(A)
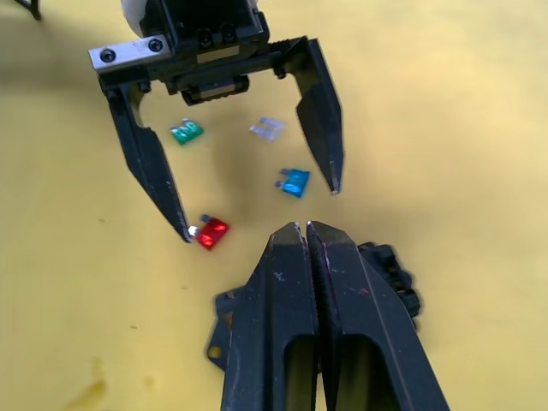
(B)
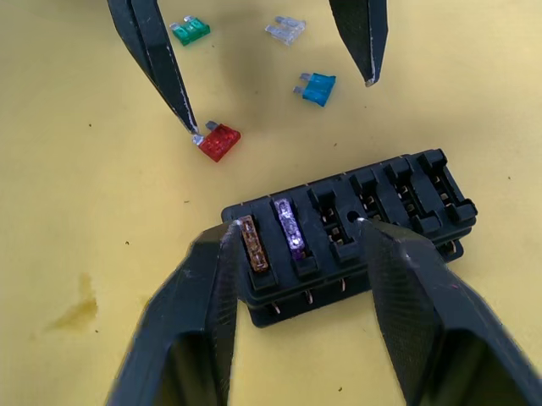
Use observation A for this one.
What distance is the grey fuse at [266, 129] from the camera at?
About 23.6 centimeters.
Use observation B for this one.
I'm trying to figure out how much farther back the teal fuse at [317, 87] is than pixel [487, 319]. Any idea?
11.8 centimeters behind.
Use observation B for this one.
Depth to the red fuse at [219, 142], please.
Maybe 16.2 centimeters.
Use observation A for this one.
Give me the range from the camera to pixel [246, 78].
The camera is 18.1 centimeters from pixel [246, 78].
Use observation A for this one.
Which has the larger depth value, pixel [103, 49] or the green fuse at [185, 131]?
Farther: the green fuse at [185, 131]
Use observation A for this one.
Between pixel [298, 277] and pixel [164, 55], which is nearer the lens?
Pixel [298, 277], it seems.
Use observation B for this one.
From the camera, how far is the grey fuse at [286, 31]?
About 19.4 centimeters.
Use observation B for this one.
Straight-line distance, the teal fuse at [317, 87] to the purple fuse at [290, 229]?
Close to 9.1 centimeters.
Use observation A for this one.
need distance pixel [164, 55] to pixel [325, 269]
Estimated: 11.9 centimeters.
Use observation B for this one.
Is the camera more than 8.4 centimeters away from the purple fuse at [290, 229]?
Yes.
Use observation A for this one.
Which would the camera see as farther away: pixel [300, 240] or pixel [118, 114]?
Looks like pixel [118, 114].
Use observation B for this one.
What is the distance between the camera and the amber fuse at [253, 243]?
That's 12.1 centimeters.
